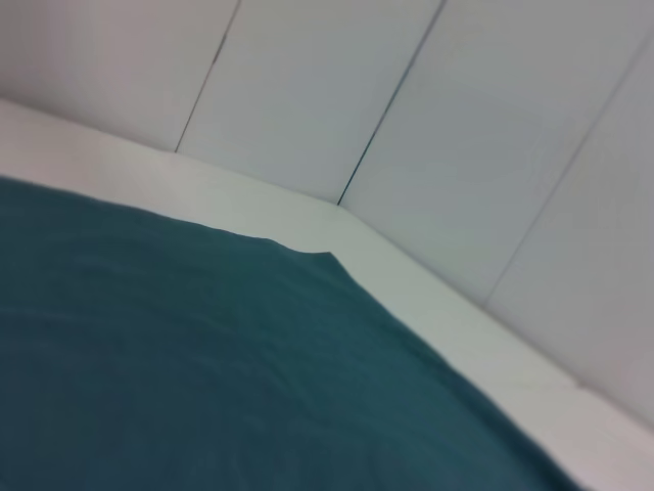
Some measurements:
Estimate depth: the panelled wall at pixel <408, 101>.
From where the picture was taken, the panelled wall at pixel <408, 101> is about 1178 millimeters away.
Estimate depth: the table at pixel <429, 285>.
From where the picture was taken, the table at pixel <429, 285> is about 988 millimeters away.
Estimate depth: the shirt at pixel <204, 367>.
From where the picture was taken, the shirt at pixel <204, 367> is about 434 millimeters away.
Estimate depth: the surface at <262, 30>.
From where the picture was taken, the surface at <262, 30> is about 976 millimeters away.
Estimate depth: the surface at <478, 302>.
From where the picture was taken, the surface at <478, 302> is about 1009 millimeters away.
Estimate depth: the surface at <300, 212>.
From where the picture was taken, the surface at <300, 212> is about 1038 millimeters away.
